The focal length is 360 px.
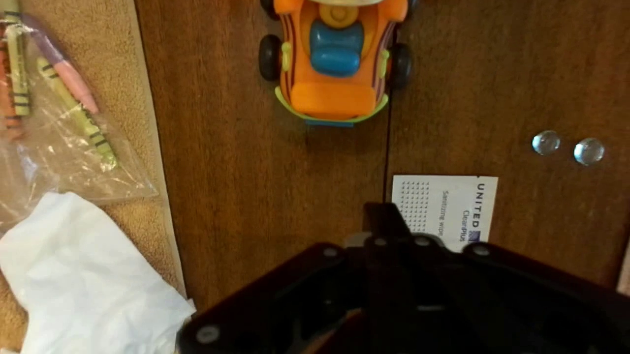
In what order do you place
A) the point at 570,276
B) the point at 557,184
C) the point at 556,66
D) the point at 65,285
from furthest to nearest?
1. the point at 557,184
2. the point at 556,66
3. the point at 65,285
4. the point at 570,276

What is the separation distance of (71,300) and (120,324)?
1.39 inches

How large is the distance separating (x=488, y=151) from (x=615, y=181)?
10.2 cm

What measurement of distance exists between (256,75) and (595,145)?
0.254m

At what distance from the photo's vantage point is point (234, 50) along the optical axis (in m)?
0.253

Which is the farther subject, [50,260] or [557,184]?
[557,184]

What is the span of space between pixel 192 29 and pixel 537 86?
24.7 centimetres

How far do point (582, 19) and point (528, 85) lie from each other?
0.053 meters

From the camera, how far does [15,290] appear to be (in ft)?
0.754

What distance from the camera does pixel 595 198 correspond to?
280 millimetres

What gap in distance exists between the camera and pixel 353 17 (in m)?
0.205

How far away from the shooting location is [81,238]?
248 millimetres

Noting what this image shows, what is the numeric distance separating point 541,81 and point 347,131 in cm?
14.2

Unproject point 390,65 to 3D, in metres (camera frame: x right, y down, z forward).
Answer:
(0.047, -0.074, 0.231)

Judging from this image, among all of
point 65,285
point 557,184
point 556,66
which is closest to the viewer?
point 65,285

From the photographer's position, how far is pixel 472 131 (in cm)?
26.7

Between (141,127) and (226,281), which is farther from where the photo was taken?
(226,281)

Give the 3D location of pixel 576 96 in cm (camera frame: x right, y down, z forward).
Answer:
(18.7, -6.0, 26.1)

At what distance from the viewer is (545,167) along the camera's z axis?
27.4cm

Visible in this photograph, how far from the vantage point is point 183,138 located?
10.62 inches

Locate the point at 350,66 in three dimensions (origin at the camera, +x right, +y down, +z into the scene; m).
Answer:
(0.019, -0.064, 0.204)

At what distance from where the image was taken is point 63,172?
26.6 cm
